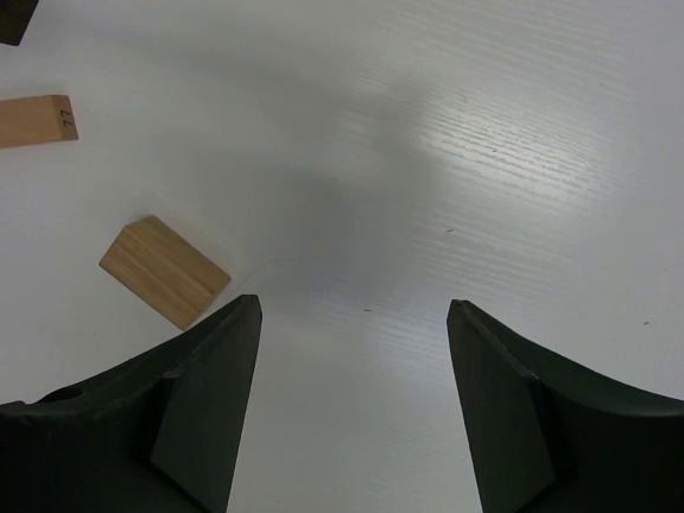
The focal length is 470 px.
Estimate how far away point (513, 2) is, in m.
0.228
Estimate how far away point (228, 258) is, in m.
0.273
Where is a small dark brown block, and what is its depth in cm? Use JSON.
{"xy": [2, 6], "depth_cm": 23.3}
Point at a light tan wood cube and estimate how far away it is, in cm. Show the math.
Location: (149, 258)
Edges: (118, 234), (208, 305)
Span in the image = sqrt((208 - 118)^2 + (305 - 234)^2) = 115 px
Physical span: about 6.0 cm
Depth = focal length * physical span / span in the image = 470 * 6.0 / 115 = 24.5 cm
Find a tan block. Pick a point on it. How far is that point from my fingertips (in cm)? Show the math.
Where the fingertips would meet: at (350, 311), depth: about 14.9 cm
Tan block: at (32, 119), depth: about 24.9 cm
Forward = object depth - fingertip depth = 24.9 - 14.9 = 10.0 cm
Right of the fingertips: about -17.3 cm
Down from the fingertips: about -8.8 cm
Straight-line distance = sqrt(forward^2 + right^2 + down^2) = sqrt(10.0^2 + (-17.3)^2 + (-8.8)^2) = 21.8 cm
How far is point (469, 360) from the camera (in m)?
0.122
